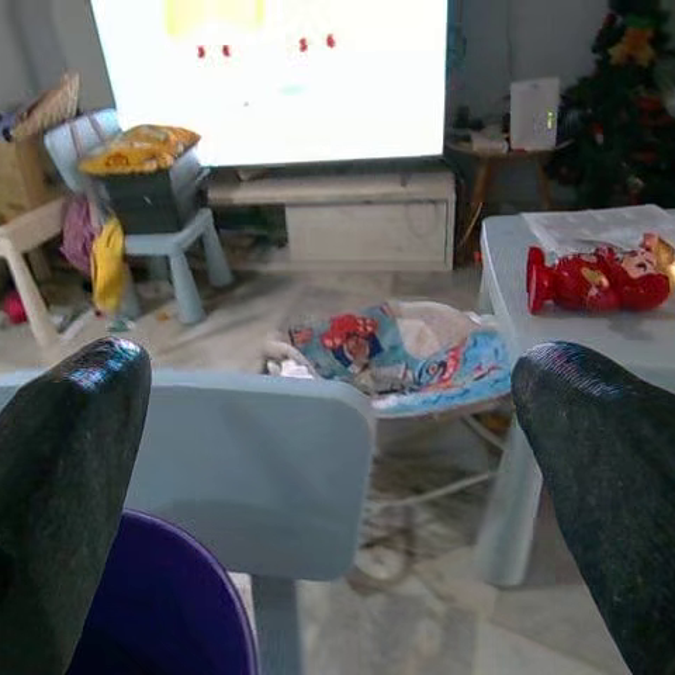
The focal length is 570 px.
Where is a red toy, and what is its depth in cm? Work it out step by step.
Pixel: (609, 280)
Endpoints: (603, 248), (605, 311)
Span in pixels = √((605 - 603)² + (311 - 248)²) = 63 px
Physical span ≈ 8.8 cm
Depth = focal length · physical span / span in pixels = 570 · 8.8 / 63 = 79.6 cm
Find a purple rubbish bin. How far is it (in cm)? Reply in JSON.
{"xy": [175, 577], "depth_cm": 39.7}
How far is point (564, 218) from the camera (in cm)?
106.1
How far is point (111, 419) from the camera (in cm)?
8.1
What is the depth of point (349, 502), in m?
0.445
